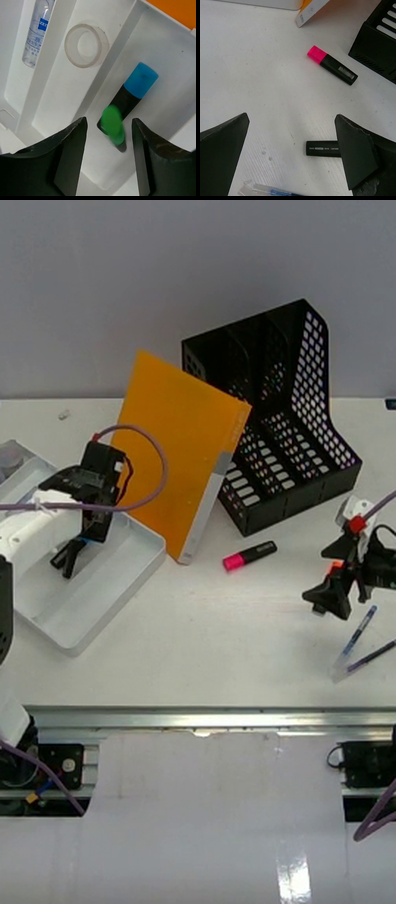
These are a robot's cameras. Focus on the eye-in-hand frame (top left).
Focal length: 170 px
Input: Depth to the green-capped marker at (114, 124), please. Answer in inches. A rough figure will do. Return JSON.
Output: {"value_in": 8}
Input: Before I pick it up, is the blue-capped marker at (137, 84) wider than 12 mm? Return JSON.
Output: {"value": true}
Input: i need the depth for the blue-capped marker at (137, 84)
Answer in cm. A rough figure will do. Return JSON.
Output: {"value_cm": 18}
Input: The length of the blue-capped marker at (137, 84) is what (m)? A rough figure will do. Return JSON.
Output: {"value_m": 0.06}
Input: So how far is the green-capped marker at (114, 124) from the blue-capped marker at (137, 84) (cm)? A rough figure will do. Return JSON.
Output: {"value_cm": 6}
